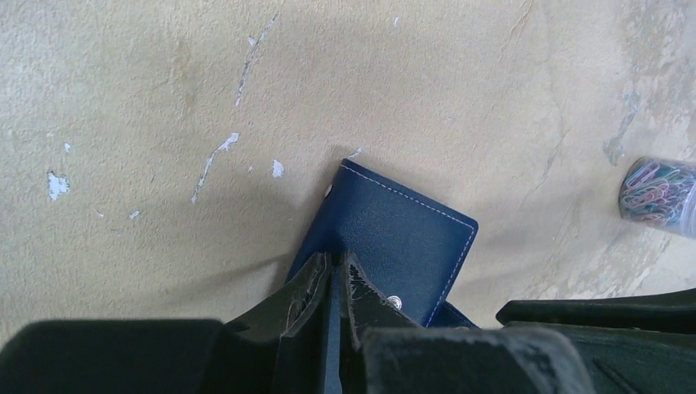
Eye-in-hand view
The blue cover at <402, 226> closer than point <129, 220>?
no
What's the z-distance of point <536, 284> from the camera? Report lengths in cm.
27.2
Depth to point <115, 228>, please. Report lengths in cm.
12.0
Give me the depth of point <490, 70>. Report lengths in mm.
186
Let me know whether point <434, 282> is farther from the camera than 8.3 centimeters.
yes
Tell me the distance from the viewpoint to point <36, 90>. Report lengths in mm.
101
